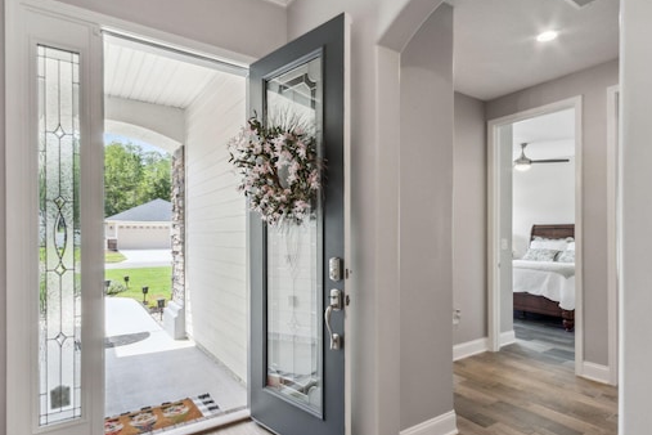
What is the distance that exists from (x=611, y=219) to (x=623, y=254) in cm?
271

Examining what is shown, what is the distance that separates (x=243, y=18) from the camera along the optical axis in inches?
106

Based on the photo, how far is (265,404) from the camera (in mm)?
2464

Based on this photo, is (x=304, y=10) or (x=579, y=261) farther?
(x=579, y=261)

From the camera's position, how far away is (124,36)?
2.35 meters

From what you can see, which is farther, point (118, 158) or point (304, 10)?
point (118, 158)

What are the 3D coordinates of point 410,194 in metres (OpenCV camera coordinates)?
(0.50, -0.13, 2.30)

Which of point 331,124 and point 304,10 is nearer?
point 331,124

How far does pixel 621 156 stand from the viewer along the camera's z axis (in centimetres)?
106

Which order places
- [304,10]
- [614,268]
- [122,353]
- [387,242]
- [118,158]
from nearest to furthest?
[387,242], [304,10], [614,268], [122,353], [118,158]

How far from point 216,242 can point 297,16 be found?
233 cm

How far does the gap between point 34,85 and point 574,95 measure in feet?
13.2

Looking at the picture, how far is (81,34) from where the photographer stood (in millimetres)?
2198

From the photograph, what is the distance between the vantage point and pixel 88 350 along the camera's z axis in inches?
84.5

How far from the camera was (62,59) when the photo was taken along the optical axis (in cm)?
217

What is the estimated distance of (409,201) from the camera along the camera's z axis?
2.30m

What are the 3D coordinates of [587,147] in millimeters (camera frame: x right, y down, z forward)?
(2351, -628, 3466)

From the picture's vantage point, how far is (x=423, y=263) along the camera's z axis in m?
2.33

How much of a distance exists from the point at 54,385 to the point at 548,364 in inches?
154

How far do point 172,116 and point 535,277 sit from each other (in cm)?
523

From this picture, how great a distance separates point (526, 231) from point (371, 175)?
688 centimetres

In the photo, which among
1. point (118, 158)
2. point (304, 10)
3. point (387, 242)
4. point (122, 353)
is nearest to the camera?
point (387, 242)

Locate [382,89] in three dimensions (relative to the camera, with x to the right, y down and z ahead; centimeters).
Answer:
(29, -64, 201)
